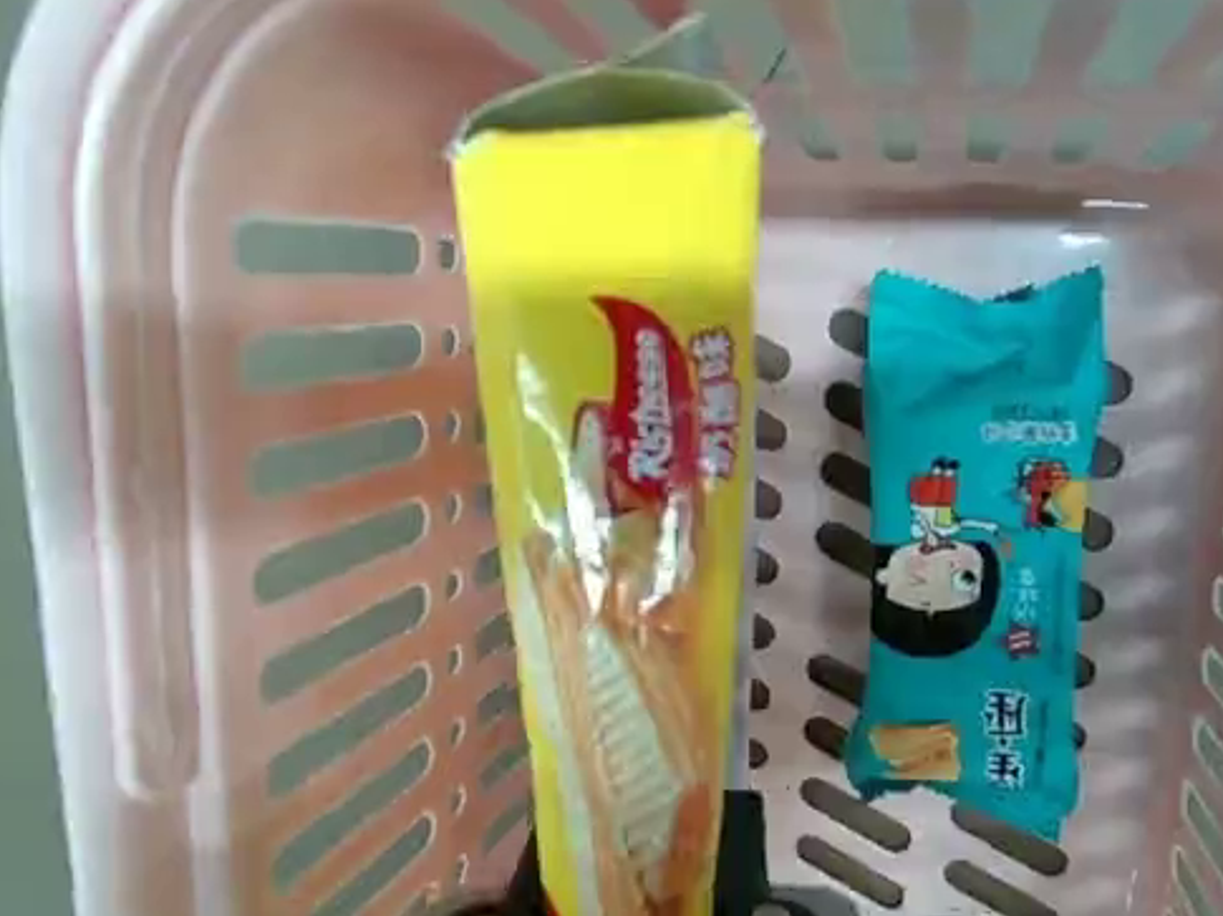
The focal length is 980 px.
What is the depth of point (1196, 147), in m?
0.180
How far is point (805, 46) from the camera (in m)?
0.133
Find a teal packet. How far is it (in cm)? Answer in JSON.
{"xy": [987, 392], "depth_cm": 20.9}
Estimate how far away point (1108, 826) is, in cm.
25.5
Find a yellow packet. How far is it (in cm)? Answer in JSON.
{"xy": [603, 177], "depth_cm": 10.0}
